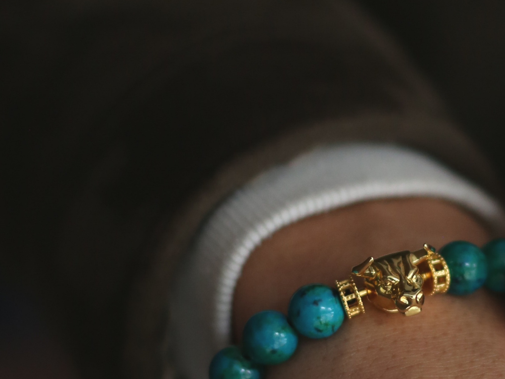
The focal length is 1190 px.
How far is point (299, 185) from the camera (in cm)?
25.7
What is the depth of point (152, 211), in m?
0.255
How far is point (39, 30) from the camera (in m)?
0.289
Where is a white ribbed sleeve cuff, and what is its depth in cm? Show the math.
Location: (282, 210)
Opposite edges: (171, 306), (419, 153)
Span in the image = √((419 - 171)² + (306 - 153)²) = 291 px
Real span ≈ 6.4 cm
Distance from the camera = focal length × real span / span in the image = 1190 × 6.4 / 291 = 26.2 cm
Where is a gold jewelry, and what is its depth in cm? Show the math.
Location: (394, 283)
Opposite edges: (340, 297), (448, 268)
Span in the image = √((448 - 340)² + (297 - 268)²) = 112 px
Real span ≈ 2.3 cm
Distance from the camera = focal length × real span / span in the image = 1190 × 2.3 / 112 = 24.4 cm
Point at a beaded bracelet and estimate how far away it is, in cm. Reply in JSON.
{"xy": [341, 307], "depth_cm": 24.1}
